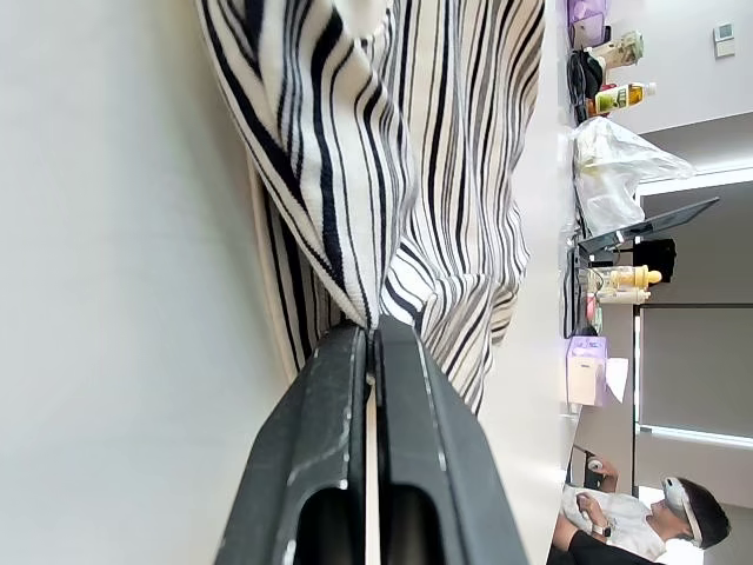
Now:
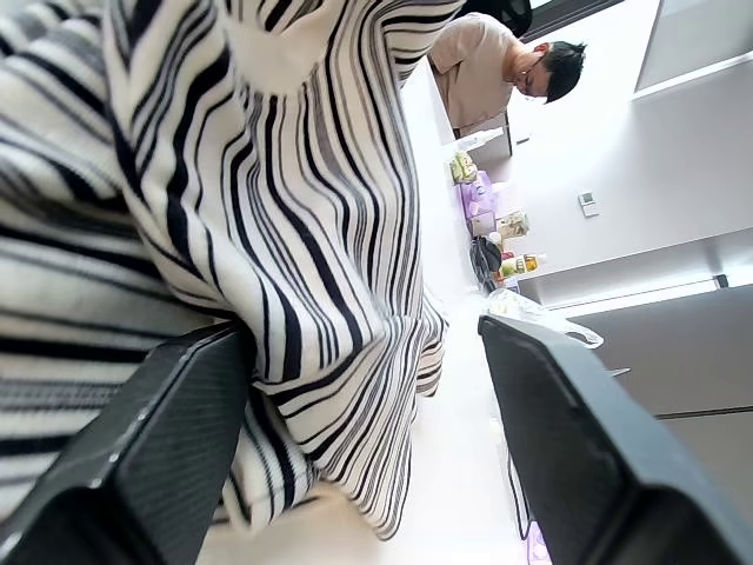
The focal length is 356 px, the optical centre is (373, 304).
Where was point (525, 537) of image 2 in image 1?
[569, 336]
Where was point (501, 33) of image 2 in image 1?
out of view
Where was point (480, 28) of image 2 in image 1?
out of view
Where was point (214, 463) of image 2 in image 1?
on the gripper
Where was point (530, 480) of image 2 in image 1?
on the gripper
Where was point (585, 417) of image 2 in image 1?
on the gripper
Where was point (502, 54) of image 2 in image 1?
out of view
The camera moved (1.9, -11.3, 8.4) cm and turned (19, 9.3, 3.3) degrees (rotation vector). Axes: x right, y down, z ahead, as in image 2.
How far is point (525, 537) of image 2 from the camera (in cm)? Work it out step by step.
Match in image 1: (569, 336)
Lens distortion: small
With the camera's turn undone = (569, 336) rotated by (-19, -9.3, -3.3) degrees = (516, 446)
Shift in y = 446 - 537 = -91 px
Pixels from centre = 446 - 304 = 142 px
Depth = (focal length * move down - pixels from centre * move ahead) / shift = (356 * (-11.3) - 142 * 8.4) / (-91) = (-4022.8 - 1192.8) / (-91) = -5215.6 / (-91) = 57.3 cm
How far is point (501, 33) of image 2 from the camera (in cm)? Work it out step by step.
Match in image 1: out of view, so can't triangulate
Depth by eye ~ 129.4 cm
